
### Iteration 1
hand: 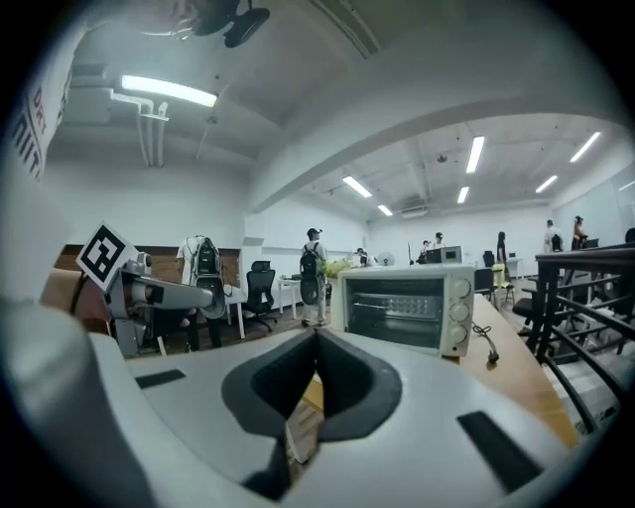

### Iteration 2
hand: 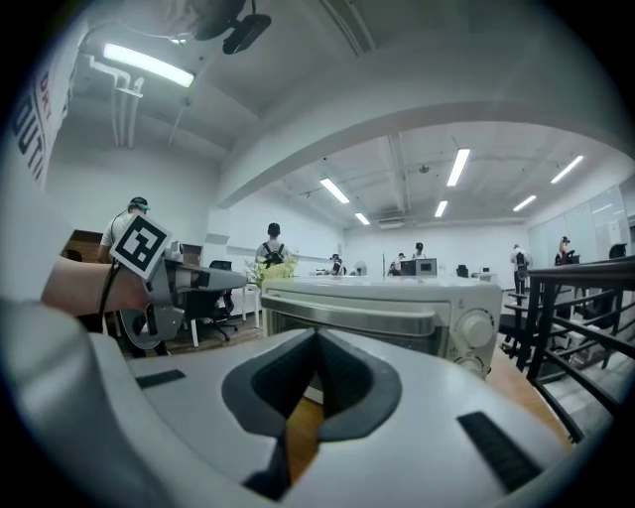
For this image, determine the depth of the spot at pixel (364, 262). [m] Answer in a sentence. Seen from the camera, the spot at pixel (364, 262) lies at a depth of 5.75 metres.
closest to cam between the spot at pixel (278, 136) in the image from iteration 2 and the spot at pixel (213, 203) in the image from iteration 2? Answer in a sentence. Between the spot at pixel (213, 203) in the image from iteration 2 and the spot at pixel (278, 136) in the image from iteration 2, the nearer to the camera turns out to be the spot at pixel (278, 136) in the image from iteration 2.
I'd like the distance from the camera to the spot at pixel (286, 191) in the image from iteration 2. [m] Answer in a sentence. The z-distance from the camera to the spot at pixel (286, 191) in the image from iteration 2 is 3.70 metres.
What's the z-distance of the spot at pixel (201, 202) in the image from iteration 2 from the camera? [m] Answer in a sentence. As far as I can tell, the spot at pixel (201, 202) in the image from iteration 2 is 2.11 metres from the camera.
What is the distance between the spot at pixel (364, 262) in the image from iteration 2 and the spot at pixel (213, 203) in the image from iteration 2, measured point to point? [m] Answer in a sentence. The segment joining the spot at pixel (364, 262) in the image from iteration 2 and the spot at pixel (213, 203) in the image from iteration 2 has a length of 5.18 metres.
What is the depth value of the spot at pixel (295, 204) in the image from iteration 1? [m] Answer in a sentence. In camera coordinates, the spot at pixel (295, 204) in the image from iteration 1 has a depth of 3.64 metres.
